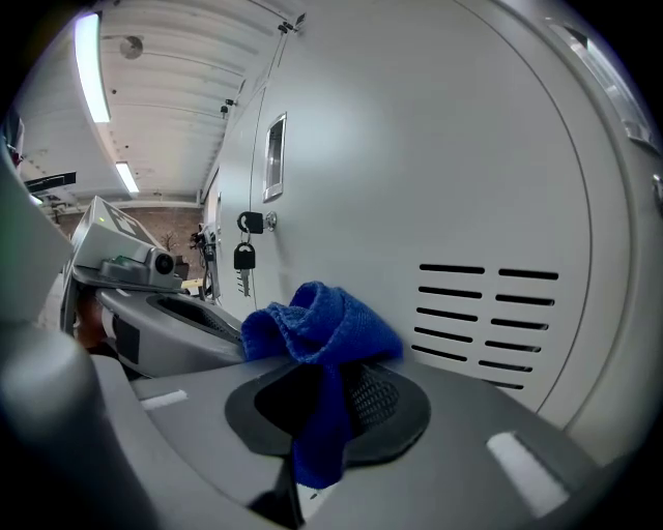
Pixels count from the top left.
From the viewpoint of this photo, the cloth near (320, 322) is 7.8 cm away.
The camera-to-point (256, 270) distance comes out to 19.5 cm.
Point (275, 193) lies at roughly 14.9 cm from the camera.
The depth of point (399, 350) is 7.8 cm.
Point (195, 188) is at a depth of 299.5 cm.
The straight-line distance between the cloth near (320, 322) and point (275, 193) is 13.7 cm.
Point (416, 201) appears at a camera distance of 6.8 cm.
